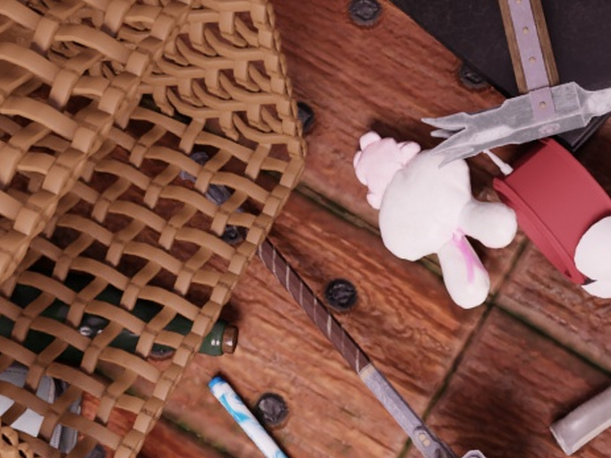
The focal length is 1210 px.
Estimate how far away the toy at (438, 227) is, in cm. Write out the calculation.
Opposite edges: (362, 136), (503, 248)
Physical size ~ 11.1 cm
Apparent size = sqrt((503 - 362)**2 + (248 - 136)**2) = 180 px
Depth = focal length * physical size / apparent size = 1210 * 11.1 / 180 = 74.6 cm
